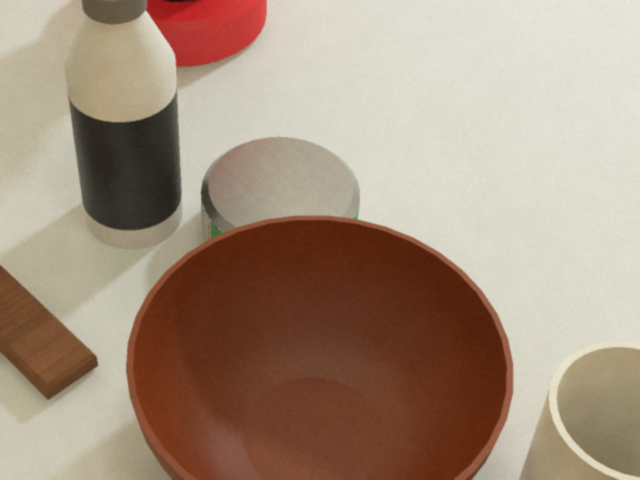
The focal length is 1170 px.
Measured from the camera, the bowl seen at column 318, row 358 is fifty-eight centimetres away.
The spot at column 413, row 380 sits fifty-seven centimetres from the camera.
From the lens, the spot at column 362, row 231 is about fifty-six centimetres away.
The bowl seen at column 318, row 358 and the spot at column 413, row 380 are five centimetres apart.
